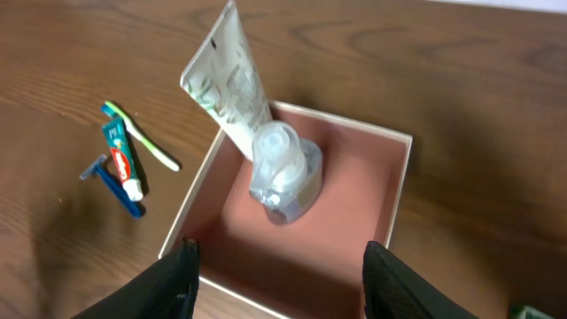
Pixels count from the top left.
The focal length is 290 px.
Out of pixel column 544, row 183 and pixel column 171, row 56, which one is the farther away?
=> pixel column 171, row 56
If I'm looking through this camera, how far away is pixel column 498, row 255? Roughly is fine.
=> 31 cm
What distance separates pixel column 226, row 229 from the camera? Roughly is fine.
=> 36 cm
